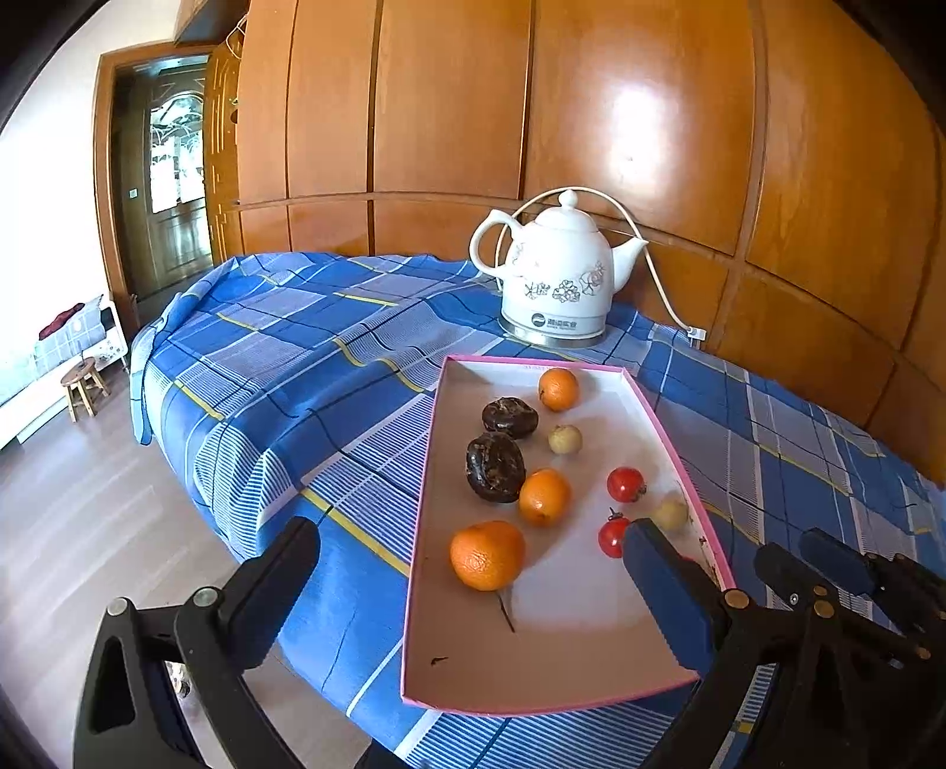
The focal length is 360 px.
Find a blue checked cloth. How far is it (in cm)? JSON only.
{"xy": [284, 383], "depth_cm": 32.8}
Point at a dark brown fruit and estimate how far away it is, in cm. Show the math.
Position in the image: (494, 458)
Endpoints: (495, 432), (495, 501)
Size in the image = 501 - 432 = 69 px
Actual size ≈ 4.6 cm
Distance = focal length × actual size / size in the image = 360 × 4.6 / 69 = 24.0 cm
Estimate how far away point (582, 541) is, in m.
0.219
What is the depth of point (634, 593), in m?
0.187
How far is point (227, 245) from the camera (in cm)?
182.1
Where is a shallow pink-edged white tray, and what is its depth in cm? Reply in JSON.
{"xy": [586, 645], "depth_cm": 16.2}
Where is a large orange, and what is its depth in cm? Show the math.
Position in the image: (488, 553)
Endpoints: (451, 564), (525, 548)
Size in the image = √((525 - 451)² + (564 - 548)²) = 76 px
Actual size ≈ 3.9 cm
Distance = focal length × actual size / size in the image = 360 × 3.9 / 76 = 18.5 cm
